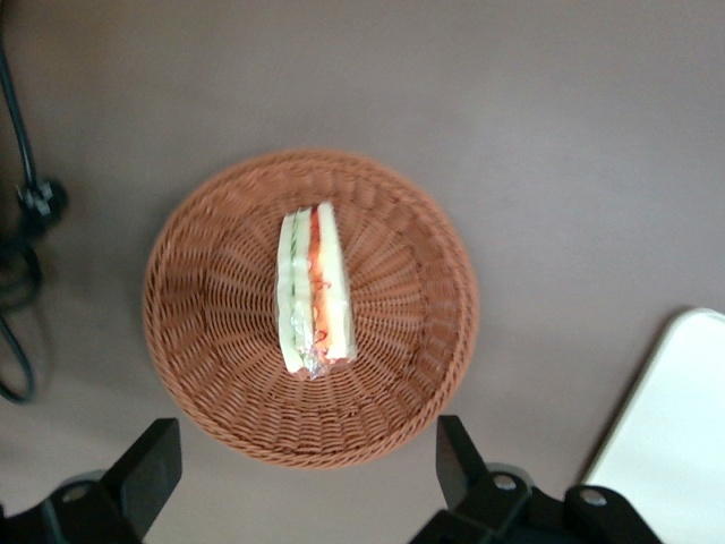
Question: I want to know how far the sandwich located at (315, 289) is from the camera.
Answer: As far as I can tell, the sandwich located at (315, 289) is 350 millimeters from the camera.

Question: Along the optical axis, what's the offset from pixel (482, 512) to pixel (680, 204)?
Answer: The difference in camera distance, pixel (680, 204) minus pixel (482, 512), is 335 millimeters.

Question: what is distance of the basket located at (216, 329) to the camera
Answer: The basket located at (216, 329) appears at a camera distance of 428 millimeters.

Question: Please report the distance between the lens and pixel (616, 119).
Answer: Pixel (616, 119) has a depth from the camera of 411 millimeters.

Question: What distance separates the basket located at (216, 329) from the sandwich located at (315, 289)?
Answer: distance from the basket located at (216, 329) to the sandwich located at (315, 289) is roughly 138 millimeters

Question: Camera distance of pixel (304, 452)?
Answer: Pixel (304, 452) has a depth from the camera of 417 millimeters.

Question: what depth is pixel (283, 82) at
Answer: Pixel (283, 82) has a depth from the camera of 396 millimeters.

